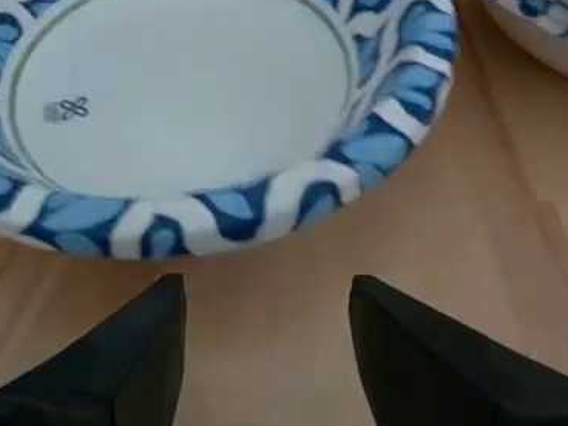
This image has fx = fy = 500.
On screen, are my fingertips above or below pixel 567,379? above
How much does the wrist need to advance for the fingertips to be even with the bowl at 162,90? around 3.8 in
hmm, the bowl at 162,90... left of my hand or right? left
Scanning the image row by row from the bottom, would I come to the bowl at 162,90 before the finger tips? no
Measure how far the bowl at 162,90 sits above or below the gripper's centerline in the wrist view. 1.2 in up
